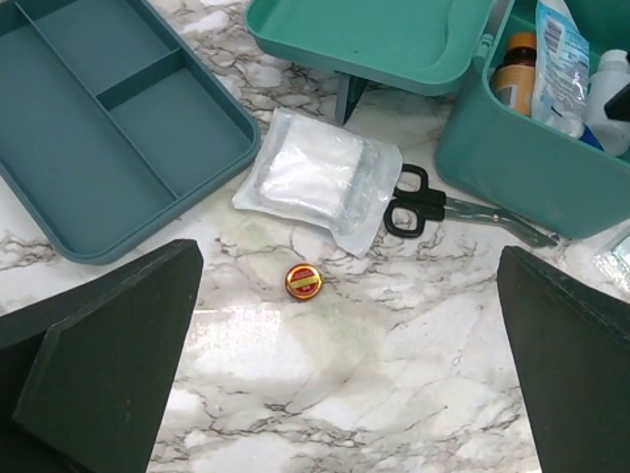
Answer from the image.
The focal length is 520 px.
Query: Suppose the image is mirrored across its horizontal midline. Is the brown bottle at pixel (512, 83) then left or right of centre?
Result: right
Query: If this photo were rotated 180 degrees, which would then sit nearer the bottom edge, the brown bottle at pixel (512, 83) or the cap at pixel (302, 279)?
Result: the brown bottle
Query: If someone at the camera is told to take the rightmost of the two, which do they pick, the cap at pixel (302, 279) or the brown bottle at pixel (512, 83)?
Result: the brown bottle
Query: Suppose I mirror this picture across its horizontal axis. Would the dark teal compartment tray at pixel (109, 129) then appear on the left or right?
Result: left
